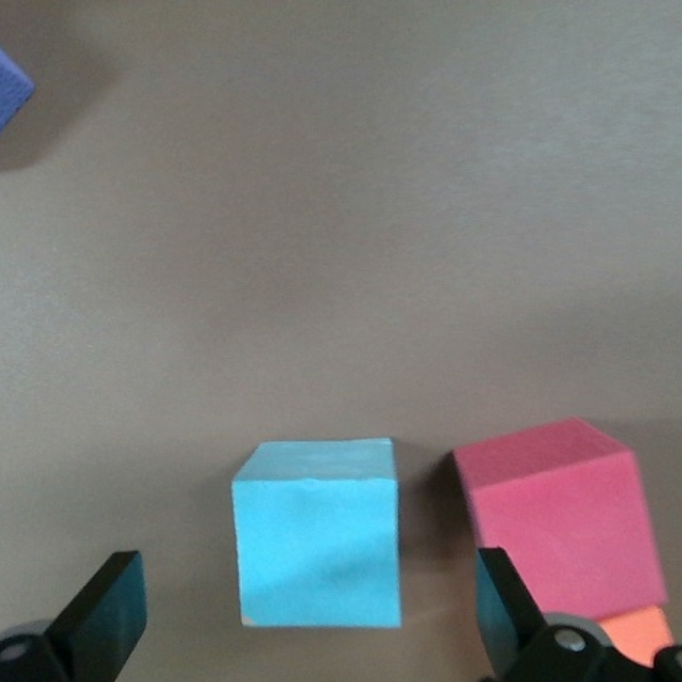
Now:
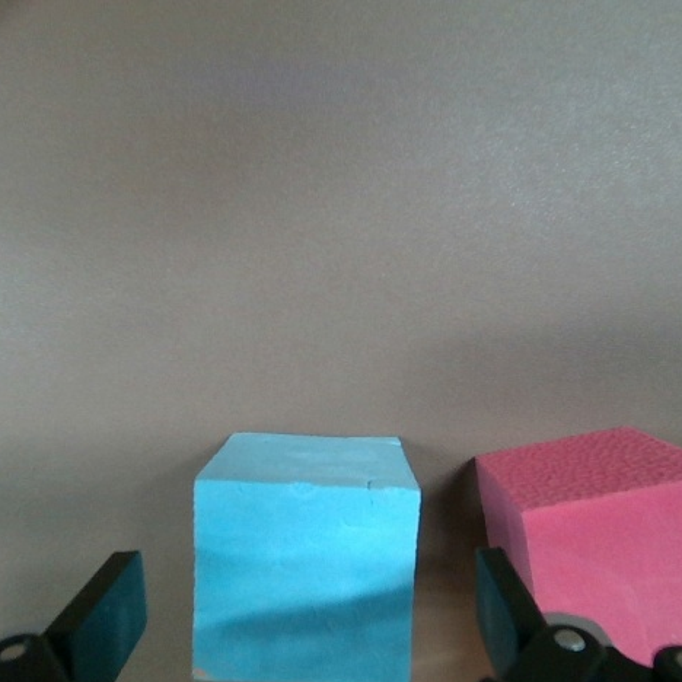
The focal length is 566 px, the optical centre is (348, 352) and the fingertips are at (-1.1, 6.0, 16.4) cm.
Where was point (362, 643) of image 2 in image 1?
[361, 594]
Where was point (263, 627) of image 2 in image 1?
[288, 586]
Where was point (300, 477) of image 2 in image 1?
[309, 474]
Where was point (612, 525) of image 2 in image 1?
[542, 496]
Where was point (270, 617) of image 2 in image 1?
[293, 578]
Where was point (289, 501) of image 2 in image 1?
[301, 493]
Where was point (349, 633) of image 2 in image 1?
[351, 587]
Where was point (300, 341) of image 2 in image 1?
[310, 368]
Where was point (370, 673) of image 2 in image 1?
[370, 615]
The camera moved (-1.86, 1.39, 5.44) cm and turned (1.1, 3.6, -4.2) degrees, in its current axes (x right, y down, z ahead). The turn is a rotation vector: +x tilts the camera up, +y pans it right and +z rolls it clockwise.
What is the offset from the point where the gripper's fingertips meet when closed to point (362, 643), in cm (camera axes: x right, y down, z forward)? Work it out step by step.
Match in image 1: (361, 594)
Lens distortion: small
Without the rotation = (361, 594) rotated by (-1.1, -3.6, 4.2) degrees = (307, 606)
Shift in x = 307 - 362 = -55 px
Pixels from centre = 307 - 348 = -41 px
Depth = (focal length × move right - pixels from centre × move ahead) / shift = (566 × (-1.86) - (-41) × 5.44) / (-55) = (-1052.76 - (-223.04)) / (-55) = -829.72 / (-55) = 15.1 cm
Right of the camera = (x - centre x) × depth / focal length = (362 - 348) × 15.1 / 566 = 0.4 cm
Down from the camera = (y - centre y) × depth / focal length = (643 - 352) × 15.1 / 566 = 7.8 cm
From the fingertips = (right, down, depth) - fingertips = (0.4, 7.8, 15.1) - (-1.1, 6.0, 16.4) = (1.5, 1.8, -1.3) cm
Between the fingers? maybe
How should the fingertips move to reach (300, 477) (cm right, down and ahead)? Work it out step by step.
Match in image 1: (309, 474)
Lens distortion: small
Without the rotation = (309, 474) rotated by (-1.1, -3.6, 4.2) degrees = (263, 482)
Shift in x = 263 - 300 = -37 px
Pixels from centre = 263 - 348 = -85 px
Depth = (focal length × move right - pixels from centre × move ahead) / shift = (566 × (-1.86) - (-85) × 5.44) / (-37) = (-1052.76 - (-462.4)) / (-37) = -590.36 / (-37) = 16.0 cm
Right of the camera = (x - centre x) × depth / focal length = (300 - 348) × 16.0 / 566 = -1.4 cm
Down from the camera = (y - centre y) × depth / focal length = (477 - 352) × 16.0 / 566 = 3.5 cm
From the fingertips = (right, down, depth) - fingertips = (-1.4, 3.5, 16.0) - (-1.1, 6.0, 16.4) = (-0.3, -2.5, -0.4) cm
Between the fingers? no
